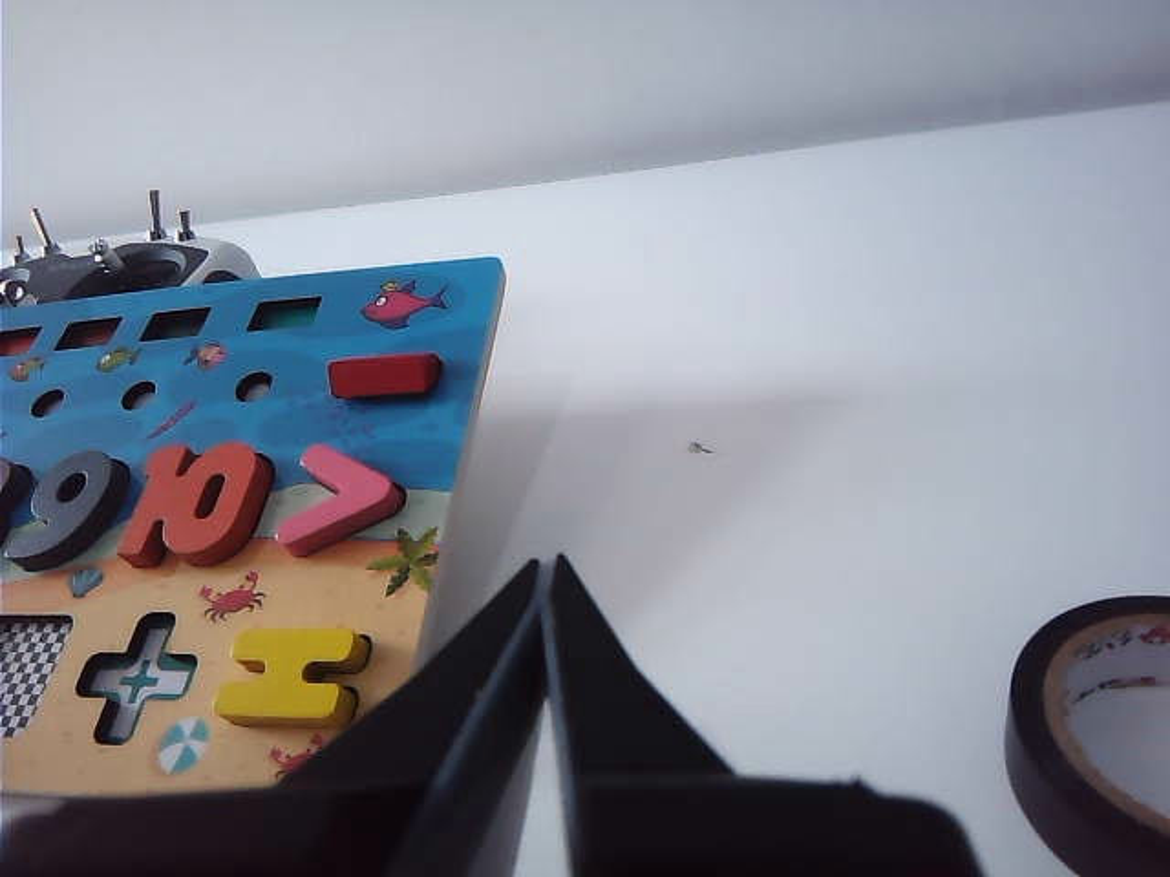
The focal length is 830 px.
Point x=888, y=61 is 38 mm above the tabletop.
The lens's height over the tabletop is 175 mm.
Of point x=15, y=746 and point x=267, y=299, point x=267, y=299 is higher.
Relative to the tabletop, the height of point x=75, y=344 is 56 mm.
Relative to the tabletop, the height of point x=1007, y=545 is 0 mm.
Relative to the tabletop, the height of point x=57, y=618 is 25 mm.
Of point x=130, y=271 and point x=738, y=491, point x=738, y=491 is lower.
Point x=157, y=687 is 19 mm above the tabletop.
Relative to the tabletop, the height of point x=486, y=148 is 18 mm.
